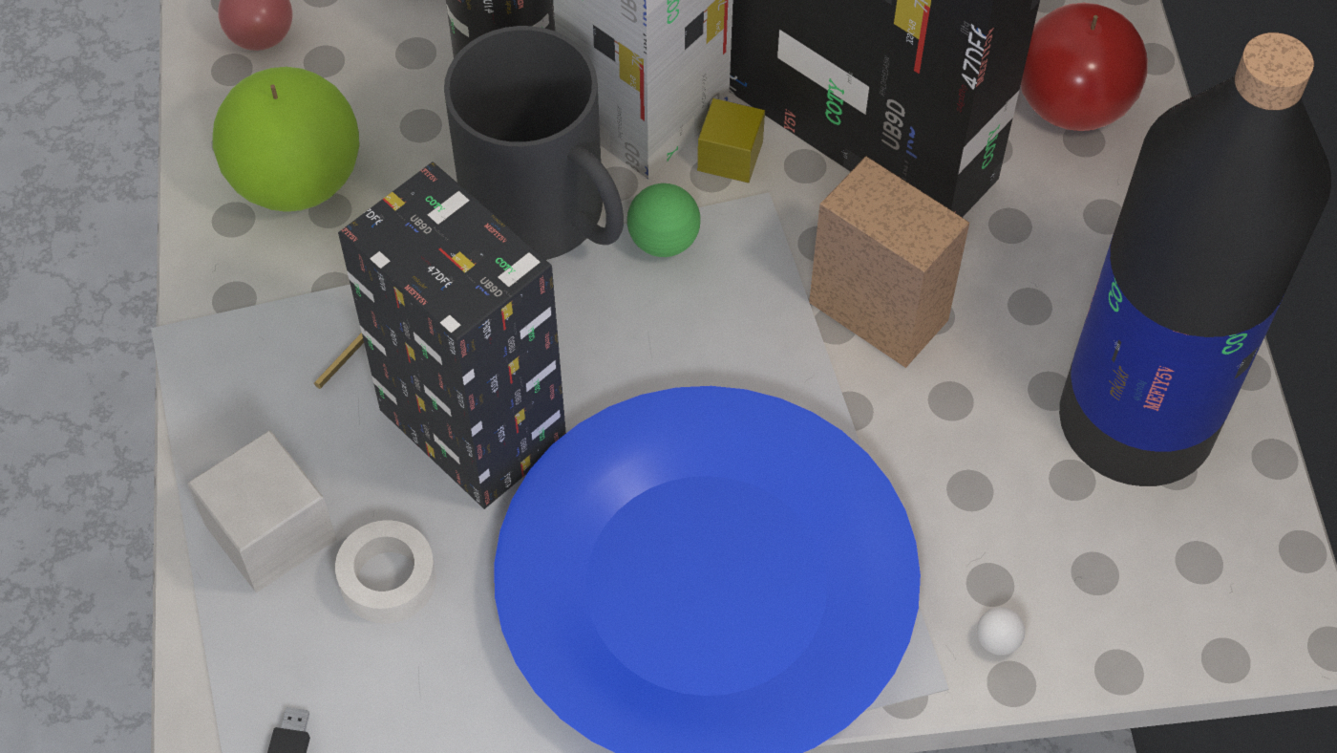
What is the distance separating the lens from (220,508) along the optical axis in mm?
1075

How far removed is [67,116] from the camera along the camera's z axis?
7.370 ft

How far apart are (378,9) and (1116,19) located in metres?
0.458

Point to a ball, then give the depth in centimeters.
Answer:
[1001,631], 107.2 centimeters

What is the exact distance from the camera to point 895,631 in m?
1.076

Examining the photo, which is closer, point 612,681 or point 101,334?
point 612,681

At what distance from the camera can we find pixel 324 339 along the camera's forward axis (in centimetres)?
118.8

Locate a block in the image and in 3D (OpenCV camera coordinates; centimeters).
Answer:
(263,510), at (-21.0, 6.9, 107.5)

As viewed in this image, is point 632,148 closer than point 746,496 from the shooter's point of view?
No

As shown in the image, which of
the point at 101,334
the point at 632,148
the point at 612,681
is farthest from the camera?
the point at 101,334

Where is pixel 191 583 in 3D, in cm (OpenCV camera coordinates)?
(-25.5, 11.1, 111.1)

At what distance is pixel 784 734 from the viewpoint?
1049mm

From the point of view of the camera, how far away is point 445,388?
104.4 cm

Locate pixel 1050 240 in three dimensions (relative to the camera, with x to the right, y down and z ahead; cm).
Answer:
(22.6, -8.0, 122.6)

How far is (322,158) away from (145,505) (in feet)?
2.985

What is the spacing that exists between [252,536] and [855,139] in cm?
42.2

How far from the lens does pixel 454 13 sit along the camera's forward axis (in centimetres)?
121.7

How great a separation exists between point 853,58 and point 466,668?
40.0 centimetres

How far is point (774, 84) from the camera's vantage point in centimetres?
124.2
